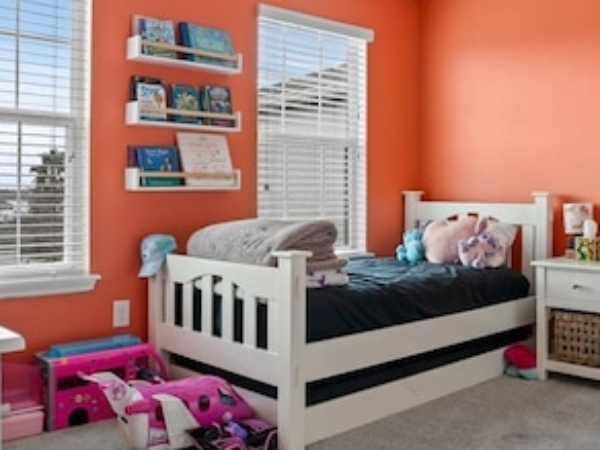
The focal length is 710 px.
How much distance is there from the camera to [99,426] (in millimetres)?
3139

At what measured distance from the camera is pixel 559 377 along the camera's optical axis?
384cm

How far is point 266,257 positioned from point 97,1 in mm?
1506

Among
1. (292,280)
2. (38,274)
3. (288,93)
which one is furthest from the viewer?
(288,93)

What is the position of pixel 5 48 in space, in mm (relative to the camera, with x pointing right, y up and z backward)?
(-1290, 781, -3138)

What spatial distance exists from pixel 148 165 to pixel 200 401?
4.05 feet

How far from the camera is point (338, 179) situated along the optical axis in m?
4.56

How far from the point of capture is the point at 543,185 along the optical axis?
427 centimetres

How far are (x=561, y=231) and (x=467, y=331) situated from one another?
1.07 meters

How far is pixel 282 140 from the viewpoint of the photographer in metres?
4.21

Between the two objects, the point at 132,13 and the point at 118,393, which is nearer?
the point at 118,393

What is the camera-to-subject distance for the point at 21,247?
324 centimetres

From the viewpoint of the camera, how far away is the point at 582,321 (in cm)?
371

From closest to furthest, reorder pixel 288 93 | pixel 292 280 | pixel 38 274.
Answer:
pixel 292 280 → pixel 38 274 → pixel 288 93

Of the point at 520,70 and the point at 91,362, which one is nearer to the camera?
the point at 91,362

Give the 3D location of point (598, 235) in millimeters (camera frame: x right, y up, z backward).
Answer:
(1718, -56, -3992)

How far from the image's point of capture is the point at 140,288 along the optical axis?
3604 millimetres

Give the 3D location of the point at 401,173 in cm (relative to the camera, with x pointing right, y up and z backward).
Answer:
(72, 36, -490)

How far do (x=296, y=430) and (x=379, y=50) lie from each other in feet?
9.21

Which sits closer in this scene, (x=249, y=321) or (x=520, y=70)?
(x=249, y=321)

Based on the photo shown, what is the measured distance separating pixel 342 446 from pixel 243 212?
61.5 inches

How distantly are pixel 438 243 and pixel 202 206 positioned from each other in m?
1.45

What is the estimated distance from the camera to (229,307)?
3.10 metres
